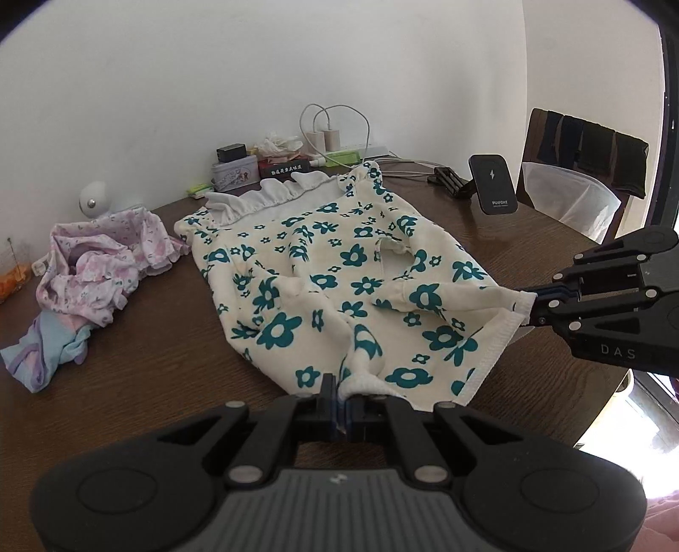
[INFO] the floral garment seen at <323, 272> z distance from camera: 32.0 centimeters
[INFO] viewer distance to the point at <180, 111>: 55.0 centimeters
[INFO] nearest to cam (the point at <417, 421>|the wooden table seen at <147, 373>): the point at <417, 421>
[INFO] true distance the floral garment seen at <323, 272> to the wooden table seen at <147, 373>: 19.6 centimeters
